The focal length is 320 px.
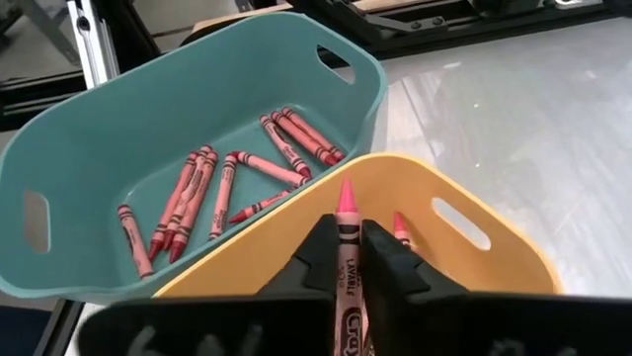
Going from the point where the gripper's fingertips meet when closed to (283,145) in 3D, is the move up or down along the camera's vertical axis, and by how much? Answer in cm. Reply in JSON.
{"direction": "up", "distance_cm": 4.4}

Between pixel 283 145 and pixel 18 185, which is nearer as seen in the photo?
pixel 18 185

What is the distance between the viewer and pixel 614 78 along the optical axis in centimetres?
25.7

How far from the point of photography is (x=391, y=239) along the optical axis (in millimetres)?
85

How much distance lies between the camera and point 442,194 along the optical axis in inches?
5.91

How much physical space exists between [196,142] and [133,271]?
107 millimetres

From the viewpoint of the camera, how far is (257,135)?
265 millimetres

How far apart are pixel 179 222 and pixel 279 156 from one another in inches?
3.40

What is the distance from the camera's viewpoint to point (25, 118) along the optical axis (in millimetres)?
340

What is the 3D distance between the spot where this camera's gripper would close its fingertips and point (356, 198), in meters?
0.06

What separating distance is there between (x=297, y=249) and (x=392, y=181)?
0.336 feet

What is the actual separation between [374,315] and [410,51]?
285 mm

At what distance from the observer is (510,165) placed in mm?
221

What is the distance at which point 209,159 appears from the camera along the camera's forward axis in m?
0.25

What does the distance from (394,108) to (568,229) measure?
15.1cm

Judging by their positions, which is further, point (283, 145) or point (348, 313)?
point (283, 145)

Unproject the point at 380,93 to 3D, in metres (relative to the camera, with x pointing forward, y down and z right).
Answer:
(0.160, -0.043, 0.031)

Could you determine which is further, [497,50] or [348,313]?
[497,50]

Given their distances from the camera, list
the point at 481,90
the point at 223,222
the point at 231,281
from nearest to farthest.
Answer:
the point at 231,281 < the point at 223,222 < the point at 481,90

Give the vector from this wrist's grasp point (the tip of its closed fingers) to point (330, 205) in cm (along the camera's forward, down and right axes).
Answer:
(5.0, -0.5, -0.4)

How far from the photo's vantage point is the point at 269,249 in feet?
0.50

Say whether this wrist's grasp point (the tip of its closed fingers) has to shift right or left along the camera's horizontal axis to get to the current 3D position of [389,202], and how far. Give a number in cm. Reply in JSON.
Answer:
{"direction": "right", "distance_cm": 3.0}

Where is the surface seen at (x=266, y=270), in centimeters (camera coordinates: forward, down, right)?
(15.9, 4.6, -2.6)

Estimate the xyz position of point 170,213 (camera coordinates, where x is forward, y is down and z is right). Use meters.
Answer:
(0.221, 0.024, -0.103)

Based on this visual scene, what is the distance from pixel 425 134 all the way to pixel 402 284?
20.5 centimetres

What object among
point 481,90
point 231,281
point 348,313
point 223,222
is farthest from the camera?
point 481,90

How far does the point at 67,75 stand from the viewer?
368mm
